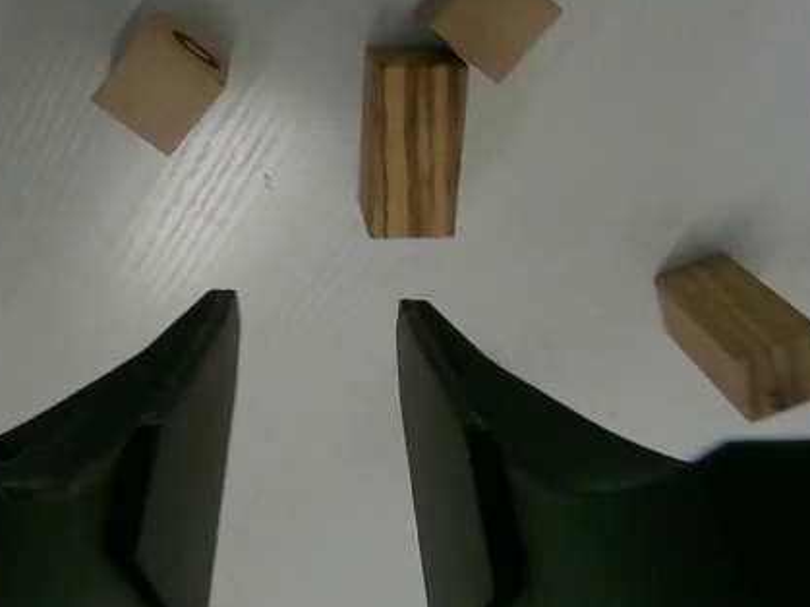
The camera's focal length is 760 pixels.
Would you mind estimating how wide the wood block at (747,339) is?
0.037 m
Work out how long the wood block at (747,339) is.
0.062 m
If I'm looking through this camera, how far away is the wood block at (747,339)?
0.255 m
